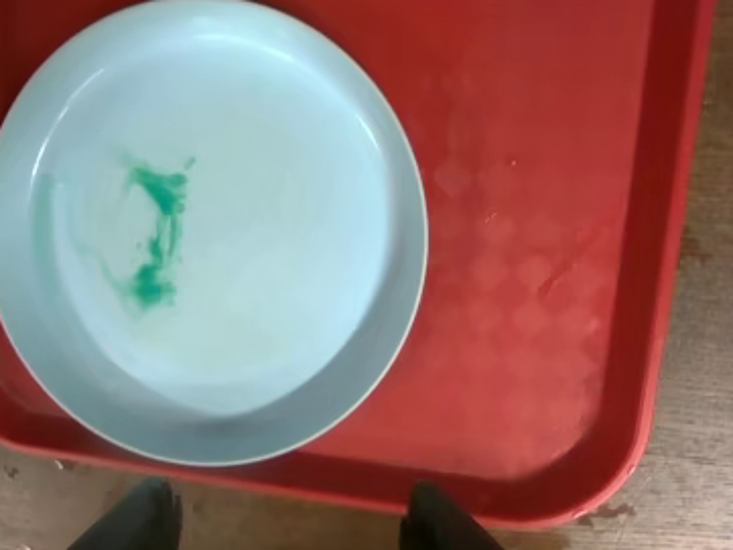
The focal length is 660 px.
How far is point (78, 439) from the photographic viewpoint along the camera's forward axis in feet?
0.939

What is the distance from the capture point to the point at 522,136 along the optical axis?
0.867ft

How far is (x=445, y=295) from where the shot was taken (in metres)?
0.274

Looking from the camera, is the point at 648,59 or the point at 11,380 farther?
the point at 11,380

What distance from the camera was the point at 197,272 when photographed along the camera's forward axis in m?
0.279

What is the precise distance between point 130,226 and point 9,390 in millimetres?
101

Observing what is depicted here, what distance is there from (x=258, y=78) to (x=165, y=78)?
0.133 feet

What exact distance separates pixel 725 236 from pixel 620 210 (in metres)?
0.039

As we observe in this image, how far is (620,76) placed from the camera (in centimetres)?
25.9

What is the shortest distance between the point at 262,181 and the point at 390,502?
14.2 cm

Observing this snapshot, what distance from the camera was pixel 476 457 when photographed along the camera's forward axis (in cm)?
28.0

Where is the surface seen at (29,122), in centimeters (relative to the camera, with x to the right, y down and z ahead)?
(-14.5, -6.6, 26.8)

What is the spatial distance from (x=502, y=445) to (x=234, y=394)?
11.4 cm

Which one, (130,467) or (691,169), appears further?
(130,467)

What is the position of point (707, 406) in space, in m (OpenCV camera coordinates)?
(0.130, 0.051, 0.272)

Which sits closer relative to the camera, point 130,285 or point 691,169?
point 691,169

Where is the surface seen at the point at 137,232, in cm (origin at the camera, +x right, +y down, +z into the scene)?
(-10.1, -1.9, 27.9)

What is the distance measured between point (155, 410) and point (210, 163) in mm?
111

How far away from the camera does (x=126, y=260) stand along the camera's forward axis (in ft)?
0.921

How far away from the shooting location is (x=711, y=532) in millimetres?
277

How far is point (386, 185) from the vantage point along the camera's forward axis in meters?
0.269
